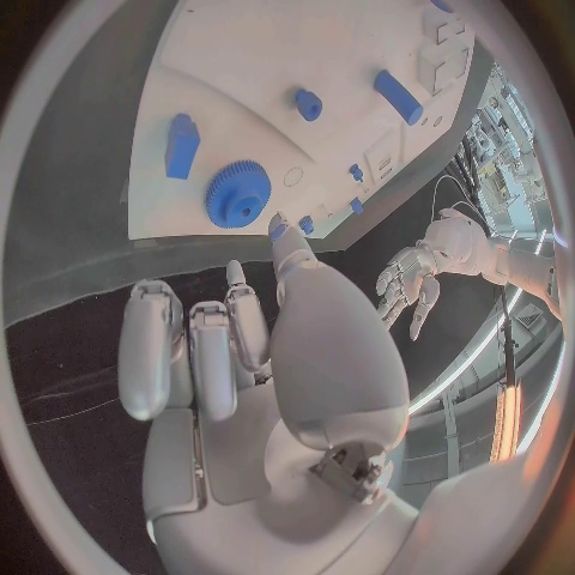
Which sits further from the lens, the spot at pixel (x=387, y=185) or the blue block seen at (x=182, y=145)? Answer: spot at pixel (x=387, y=185)
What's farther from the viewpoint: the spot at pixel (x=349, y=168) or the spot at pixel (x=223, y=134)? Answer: spot at pixel (x=349, y=168)
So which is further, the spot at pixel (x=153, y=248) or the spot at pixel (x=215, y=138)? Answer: spot at pixel (x=153, y=248)
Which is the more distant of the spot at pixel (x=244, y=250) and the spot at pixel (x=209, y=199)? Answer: spot at pixel (x=244, y=250)
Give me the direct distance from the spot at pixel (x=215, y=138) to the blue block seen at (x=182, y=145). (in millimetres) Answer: 39
